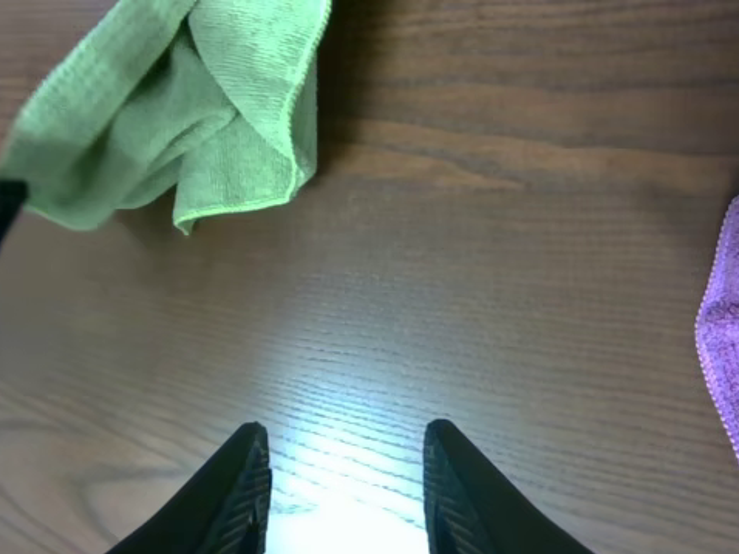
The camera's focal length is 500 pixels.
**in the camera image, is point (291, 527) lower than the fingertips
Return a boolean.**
true

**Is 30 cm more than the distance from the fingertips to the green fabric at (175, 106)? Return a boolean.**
true

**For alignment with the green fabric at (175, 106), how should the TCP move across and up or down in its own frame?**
left by 8.9 cm; up by 4.3 cm

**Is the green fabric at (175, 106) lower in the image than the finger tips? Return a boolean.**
false

